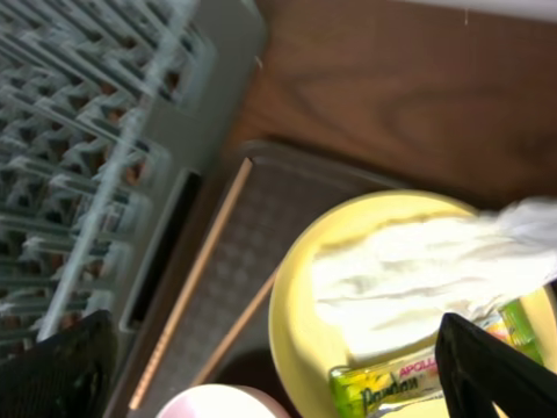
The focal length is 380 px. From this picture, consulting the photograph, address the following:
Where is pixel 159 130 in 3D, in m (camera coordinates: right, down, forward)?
(-0.091, -0.060, 0.287)

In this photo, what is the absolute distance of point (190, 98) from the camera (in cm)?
30.5

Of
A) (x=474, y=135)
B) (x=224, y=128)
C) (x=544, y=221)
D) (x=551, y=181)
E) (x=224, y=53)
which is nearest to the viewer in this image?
(x=544, y=221)

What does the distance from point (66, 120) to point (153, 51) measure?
12.4 cm

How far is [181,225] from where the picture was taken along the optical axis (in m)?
0.344

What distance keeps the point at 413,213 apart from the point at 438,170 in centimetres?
4.1

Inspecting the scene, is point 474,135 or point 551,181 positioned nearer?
point 551,181

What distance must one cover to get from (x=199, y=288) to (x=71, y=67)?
291 mm

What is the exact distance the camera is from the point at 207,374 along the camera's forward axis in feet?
1.029

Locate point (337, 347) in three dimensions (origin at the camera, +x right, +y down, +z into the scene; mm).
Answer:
(44, 105, 286)

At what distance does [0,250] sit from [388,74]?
1.416ft

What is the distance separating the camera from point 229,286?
1.060 feet

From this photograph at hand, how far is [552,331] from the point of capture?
0.770 feet

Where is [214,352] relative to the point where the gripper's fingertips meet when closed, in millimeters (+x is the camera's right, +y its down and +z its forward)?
(-52, 86, 220)

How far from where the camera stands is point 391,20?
0.329 meters

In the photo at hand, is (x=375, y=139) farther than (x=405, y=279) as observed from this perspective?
Yes

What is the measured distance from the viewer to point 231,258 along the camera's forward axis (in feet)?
1.075

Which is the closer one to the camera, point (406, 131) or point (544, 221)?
point (544, 221)

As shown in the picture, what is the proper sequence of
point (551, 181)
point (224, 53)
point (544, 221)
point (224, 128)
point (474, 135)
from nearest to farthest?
point (544, 221) → point (551, 181) → point (474, 135) → point (224, 53) → point (224, 128)

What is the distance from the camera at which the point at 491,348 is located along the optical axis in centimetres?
7.7

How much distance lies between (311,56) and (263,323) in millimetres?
241

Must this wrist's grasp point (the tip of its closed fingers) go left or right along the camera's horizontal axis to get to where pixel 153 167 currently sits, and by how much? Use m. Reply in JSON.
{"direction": "left", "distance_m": 0.097}

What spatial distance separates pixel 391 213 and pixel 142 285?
0.217 m

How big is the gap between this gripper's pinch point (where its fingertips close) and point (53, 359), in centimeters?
4.8

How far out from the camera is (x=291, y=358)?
0.949 ft

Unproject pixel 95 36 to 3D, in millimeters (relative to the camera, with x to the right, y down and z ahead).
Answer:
(-204, -192, 413)

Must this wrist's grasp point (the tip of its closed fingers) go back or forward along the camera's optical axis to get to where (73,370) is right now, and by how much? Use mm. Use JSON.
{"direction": "back", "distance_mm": 18}
